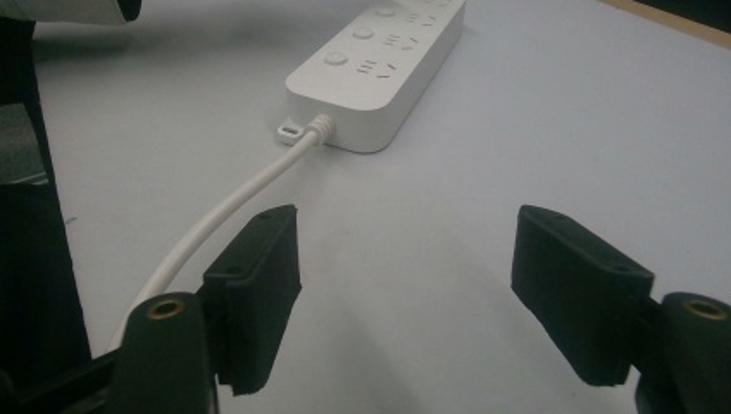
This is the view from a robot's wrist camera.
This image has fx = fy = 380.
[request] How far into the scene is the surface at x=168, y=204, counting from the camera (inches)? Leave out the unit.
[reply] 7.7
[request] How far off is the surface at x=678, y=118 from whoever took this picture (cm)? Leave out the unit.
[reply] 25.7
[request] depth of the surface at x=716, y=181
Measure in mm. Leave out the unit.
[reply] 215
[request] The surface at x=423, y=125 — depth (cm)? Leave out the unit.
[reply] 24.7
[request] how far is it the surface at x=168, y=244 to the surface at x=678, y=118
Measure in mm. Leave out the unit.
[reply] 330
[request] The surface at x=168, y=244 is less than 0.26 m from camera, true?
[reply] Yes
